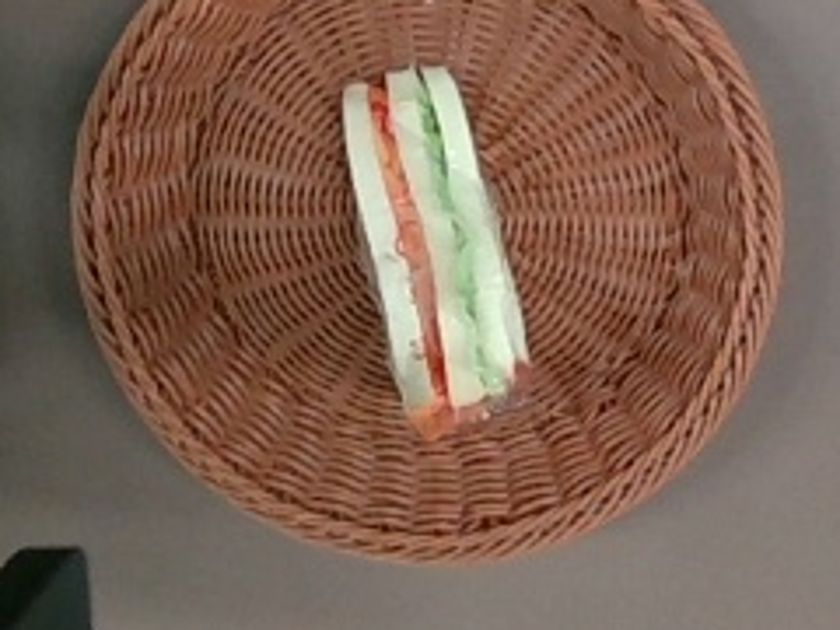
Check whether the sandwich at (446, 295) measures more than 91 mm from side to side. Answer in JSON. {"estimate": false}
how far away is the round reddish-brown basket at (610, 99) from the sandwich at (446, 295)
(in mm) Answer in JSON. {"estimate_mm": 121}
